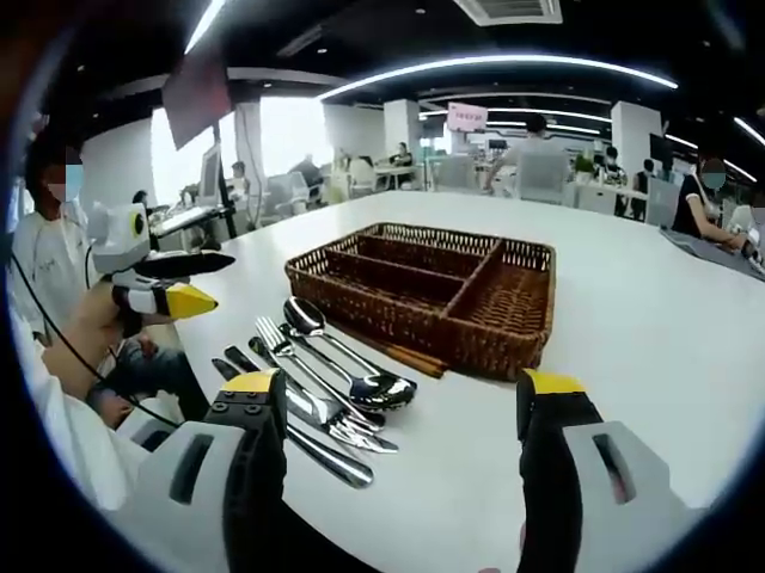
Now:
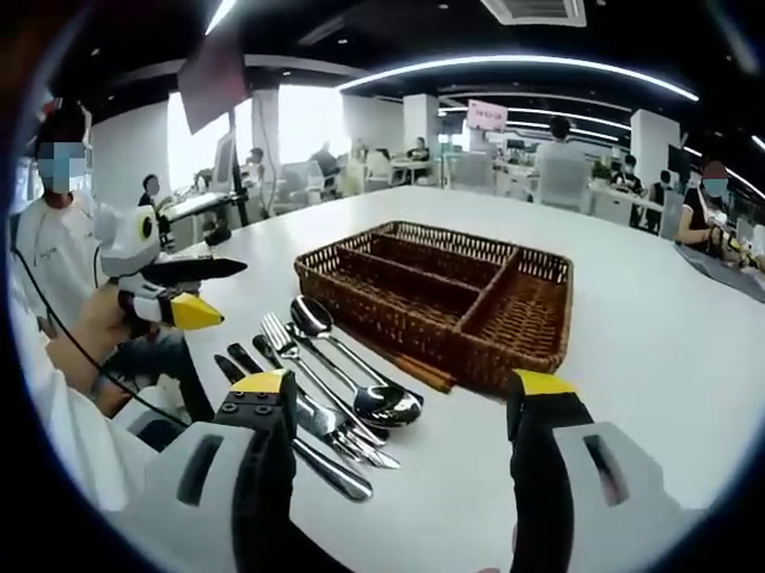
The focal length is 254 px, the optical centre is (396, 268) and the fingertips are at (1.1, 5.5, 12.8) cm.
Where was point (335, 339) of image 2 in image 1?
[328, 335]
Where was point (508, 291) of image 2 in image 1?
[493, 282]
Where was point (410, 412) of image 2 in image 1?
[404, 393]
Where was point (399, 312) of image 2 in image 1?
[388, 304]
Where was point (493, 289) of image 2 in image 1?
[477, 278]
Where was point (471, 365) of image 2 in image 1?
[461, 351]
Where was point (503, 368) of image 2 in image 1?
[491, 349]
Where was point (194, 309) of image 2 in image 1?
[188, 297]
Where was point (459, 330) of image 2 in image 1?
[445, 315]
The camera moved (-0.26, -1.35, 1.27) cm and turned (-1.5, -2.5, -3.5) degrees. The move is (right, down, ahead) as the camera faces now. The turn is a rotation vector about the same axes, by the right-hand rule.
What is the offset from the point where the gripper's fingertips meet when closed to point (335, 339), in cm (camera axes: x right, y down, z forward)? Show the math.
Same point in image 1: (328, 335)
Lens distortion: small
With the camera's turn undone = (328, 335) rotated by (1.5, 2.5, 3.5) degrees = (336, 323)
Parallax in y = 323 - 339 = -16 px
Pixels from centre = 323 - 268 = 55 px
Depth = (focal length * move down - pixels from centre * move ahead) / parallax = (254 * (-1.35) - 55 * 1.27) / (-16) = (-342.9 - 69.85) / (-16) = -412.75 / (-16) = 25.8 cm
Right of the camera: about -6.5 cm
Down from the camera: about 7.6 cm
Offset = (right, down, depth) - fingertips = (-6.5, 7.6, 25.8) - (1.1, 5.5, 12.8) = (-7.6, 2.1, 13.0) cm
Would the fingertips close on that exact spot? no
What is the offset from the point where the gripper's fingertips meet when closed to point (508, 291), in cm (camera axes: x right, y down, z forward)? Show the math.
Same point in image 1: (493, 282)
Lens distortion: small
With the camera's turn undone = (493, 282) rotated by (1.5, 2.5, 3.5) degrees = (505, 282)
Parallax in y = 282 - 291 = -9 px, too small to triangulate
Depth by eye: about 33.4 cm
Right of the camera: about 15.9 cm
Down from the camera: about 3.3 cm
Offset = (right, down, depth) - fingertips = (15.9, 3.3, 33.4) - (1.1, 5.5, 12.8) = (14.8, -2.2, 20.6) cm
Would the fingertips close on that exact spot? no
